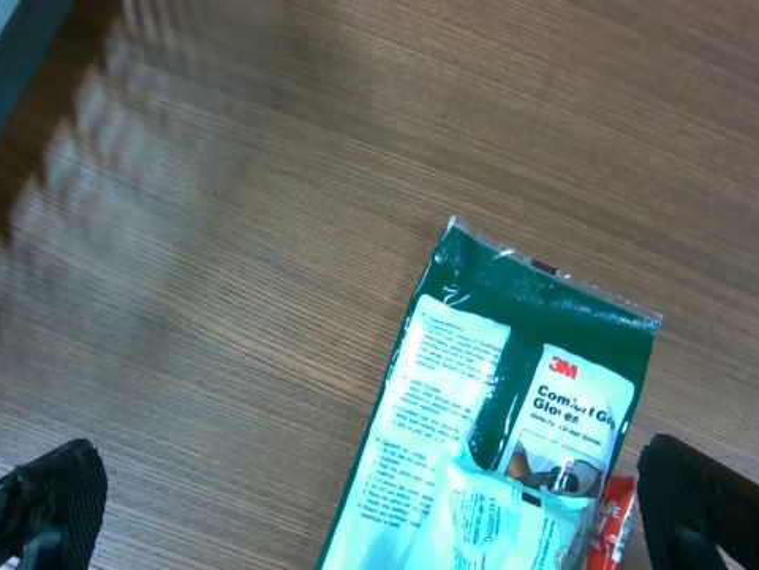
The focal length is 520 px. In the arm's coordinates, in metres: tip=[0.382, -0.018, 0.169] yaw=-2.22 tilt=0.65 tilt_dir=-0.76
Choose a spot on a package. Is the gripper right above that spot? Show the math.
Package: pixel (517, 371)
Going straight down, the gripper lands at: (340, 415)
Offset right in the image ≈ 0.092 m
Offset up in the image ≈ 0.024 m
Image right, in the arm's axes = (cos(yaw), sin(yaw)) = (cos(-2.22), sin(-2.22)) = (-0.605, -0.797)
Image up, in the arm's axes = (-sin(yaw), cos(yaw)) = (0.797, -0.605)
Move = offset right * image right + offset up * image up = 0.092 * (-0.605, -0.797) + 0.024 * (0.797, -0.605) = (-0.037, -0.088) m
Target = tip + move = (0.382, -0.018) + (-0.037, -0.088) = (0.345, -0.106) m
Length of the move = sqrt((-0.037)^2 + (-0.088)^2) = 0.095 m
Lined up (within 0.02 m)? 0.095 >= 0.02, so no
